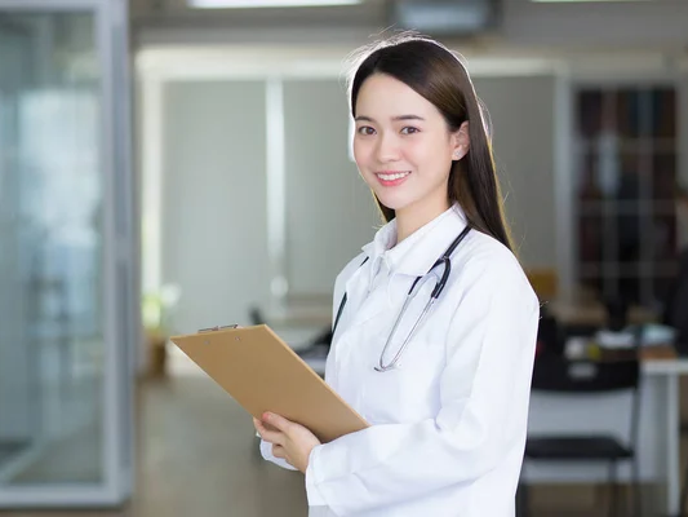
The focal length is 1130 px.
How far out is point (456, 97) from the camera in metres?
1.69

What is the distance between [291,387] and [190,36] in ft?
26.2

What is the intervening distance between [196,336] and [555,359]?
10.7 ft

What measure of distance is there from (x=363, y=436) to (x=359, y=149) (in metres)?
0.44

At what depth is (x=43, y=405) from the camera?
5.70 metres

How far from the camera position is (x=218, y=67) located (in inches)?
440

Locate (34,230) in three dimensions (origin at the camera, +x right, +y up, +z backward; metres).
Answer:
(-1.55, 0.14, -5.64)

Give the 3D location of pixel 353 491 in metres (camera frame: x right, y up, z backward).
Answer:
(0.01, -0.33, -1.59)

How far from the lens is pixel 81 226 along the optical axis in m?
5.64

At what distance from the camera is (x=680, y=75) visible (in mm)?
11142

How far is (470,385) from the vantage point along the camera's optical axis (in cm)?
153

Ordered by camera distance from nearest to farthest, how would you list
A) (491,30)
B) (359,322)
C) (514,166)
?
(359,322)
(491,30)
(514,166)

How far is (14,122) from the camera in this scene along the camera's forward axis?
5.63m

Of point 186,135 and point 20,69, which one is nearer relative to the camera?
point 20,69

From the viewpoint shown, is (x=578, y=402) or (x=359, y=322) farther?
(x=578, y=402)

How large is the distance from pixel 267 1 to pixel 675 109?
180 inches

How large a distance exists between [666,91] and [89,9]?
717 centimetres

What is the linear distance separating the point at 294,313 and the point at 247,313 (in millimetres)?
538

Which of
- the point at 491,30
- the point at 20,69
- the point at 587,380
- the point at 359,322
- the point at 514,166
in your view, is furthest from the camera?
the point at 514,166

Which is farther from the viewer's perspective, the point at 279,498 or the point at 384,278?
the point at 279,498

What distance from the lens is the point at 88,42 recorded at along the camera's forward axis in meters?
5.55

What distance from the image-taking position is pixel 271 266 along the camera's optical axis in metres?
11.3

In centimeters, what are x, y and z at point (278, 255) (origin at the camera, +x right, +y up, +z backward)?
(-65, 3, -1125)
